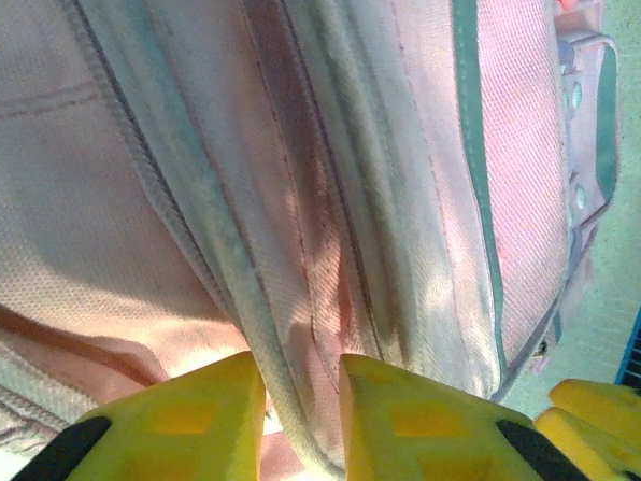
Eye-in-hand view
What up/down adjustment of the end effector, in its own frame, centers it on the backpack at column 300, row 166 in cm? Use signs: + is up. +4.1
